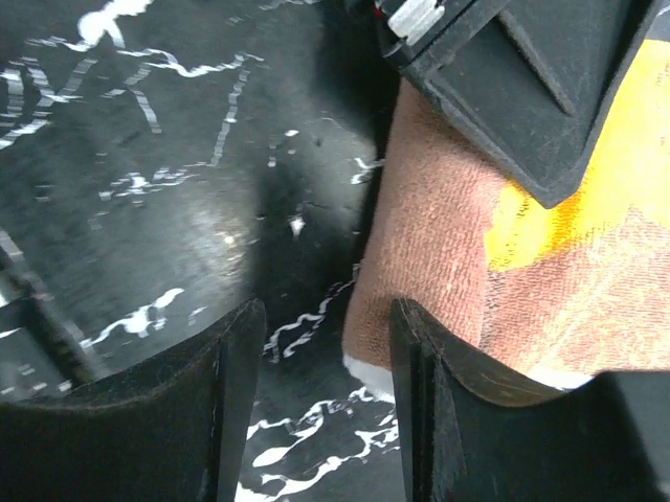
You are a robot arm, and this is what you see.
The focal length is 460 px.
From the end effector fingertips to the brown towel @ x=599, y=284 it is 3.9 inches.
